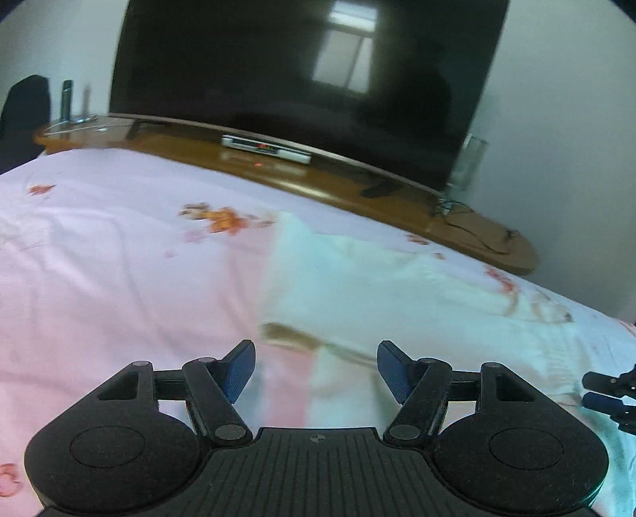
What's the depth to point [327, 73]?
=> 66 cm
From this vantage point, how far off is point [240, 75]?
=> 69 cm
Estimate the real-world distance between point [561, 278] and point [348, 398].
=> 148 cm
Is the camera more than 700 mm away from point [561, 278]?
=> yes
